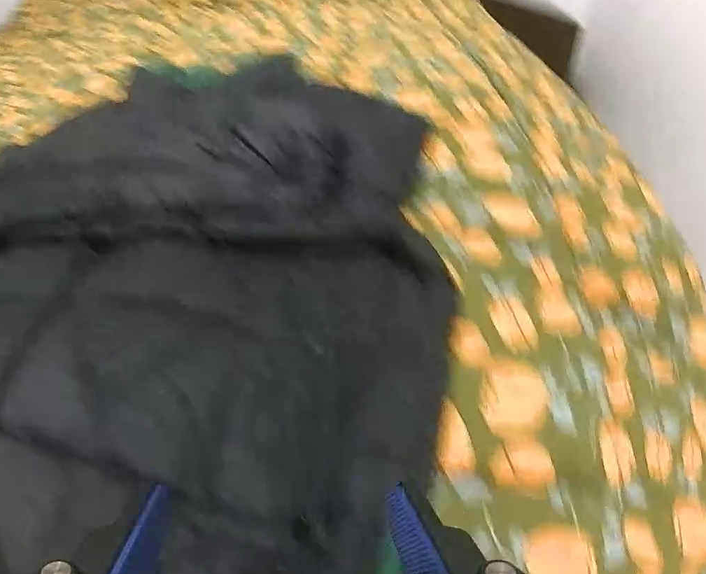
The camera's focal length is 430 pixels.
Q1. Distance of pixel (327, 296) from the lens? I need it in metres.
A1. 0.27 m

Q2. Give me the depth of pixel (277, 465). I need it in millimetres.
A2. 201 mm

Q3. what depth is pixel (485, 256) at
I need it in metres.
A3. 0.35 m

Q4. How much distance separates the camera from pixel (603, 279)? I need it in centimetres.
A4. 33 cm

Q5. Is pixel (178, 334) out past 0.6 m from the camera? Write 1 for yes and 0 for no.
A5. 0

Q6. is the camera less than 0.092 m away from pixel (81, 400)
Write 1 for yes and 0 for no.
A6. 0

